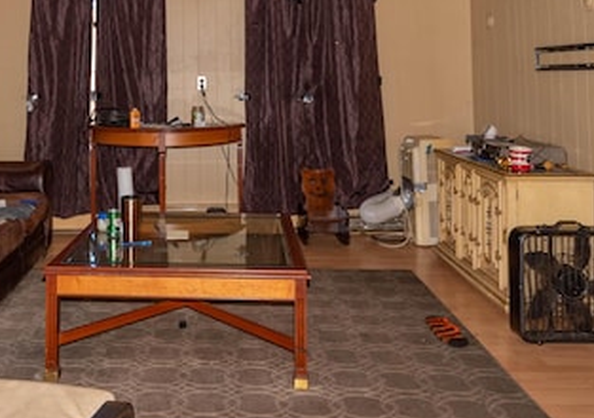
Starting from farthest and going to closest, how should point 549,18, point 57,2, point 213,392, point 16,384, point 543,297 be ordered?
1. point 57,2
2. point 549,18
3. point 543,297
4. point 213,392
5. point 16,384

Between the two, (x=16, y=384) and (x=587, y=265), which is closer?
(x=16, y=384)

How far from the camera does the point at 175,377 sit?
3087mm

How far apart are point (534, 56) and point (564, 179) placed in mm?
1421

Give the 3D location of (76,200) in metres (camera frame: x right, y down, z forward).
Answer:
(-1.80, -0.07, 6.17)

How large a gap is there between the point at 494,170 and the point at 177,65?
2.95 metres

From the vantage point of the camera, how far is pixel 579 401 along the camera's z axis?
118 inches

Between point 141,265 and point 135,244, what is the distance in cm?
45

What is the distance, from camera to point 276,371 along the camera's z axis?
3196 millimetres

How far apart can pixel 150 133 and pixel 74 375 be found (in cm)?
248

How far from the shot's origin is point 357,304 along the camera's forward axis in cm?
425

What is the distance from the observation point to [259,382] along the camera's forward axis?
306 centimetres

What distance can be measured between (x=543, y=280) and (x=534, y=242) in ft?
0.59

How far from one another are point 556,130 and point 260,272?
282cm

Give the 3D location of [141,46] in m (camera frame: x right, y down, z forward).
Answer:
(-1.25, -1.31, 6.12)

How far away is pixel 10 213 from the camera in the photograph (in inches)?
172

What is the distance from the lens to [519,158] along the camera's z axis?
169 inches

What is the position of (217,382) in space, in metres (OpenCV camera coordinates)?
(-0.32, 0.68, 3.05)

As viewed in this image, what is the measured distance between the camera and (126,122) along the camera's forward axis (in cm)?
551

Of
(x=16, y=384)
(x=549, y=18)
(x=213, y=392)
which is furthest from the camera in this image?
(x=549, y=18)

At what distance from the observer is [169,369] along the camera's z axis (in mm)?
3169

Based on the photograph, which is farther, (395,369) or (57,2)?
(57,2)

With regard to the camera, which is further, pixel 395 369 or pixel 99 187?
pixel 99 187
